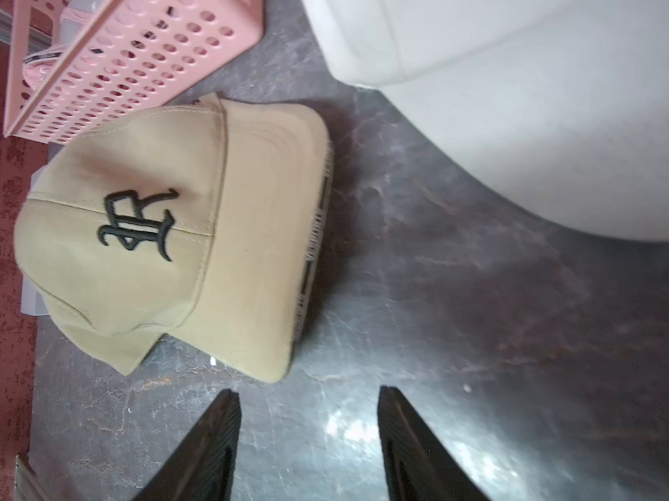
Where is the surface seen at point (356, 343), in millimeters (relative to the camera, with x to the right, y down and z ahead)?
(11, 46, 153)

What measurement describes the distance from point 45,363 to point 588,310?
0.63 metres

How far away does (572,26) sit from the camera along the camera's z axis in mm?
99

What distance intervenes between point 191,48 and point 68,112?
0.17 m

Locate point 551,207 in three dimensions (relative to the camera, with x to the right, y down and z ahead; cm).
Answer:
(8.1, -1.5, 11.5)

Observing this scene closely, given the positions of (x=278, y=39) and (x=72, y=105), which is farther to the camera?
(x=72, y=105)

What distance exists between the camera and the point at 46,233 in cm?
16.3

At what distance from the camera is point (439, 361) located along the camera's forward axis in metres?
0.13

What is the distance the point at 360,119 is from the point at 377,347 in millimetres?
115

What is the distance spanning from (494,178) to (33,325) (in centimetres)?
73.9

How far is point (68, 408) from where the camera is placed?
0.34m

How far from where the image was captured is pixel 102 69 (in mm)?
200

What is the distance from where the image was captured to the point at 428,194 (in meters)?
0.14

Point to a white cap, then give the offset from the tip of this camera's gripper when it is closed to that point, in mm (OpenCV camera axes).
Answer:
[538, 109], offset (83, -96, 13)

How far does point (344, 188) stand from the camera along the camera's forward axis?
0.16 meters

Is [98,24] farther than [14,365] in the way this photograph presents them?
No

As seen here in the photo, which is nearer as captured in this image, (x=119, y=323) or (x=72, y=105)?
(x=119, y=323)

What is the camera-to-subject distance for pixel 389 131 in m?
0.15
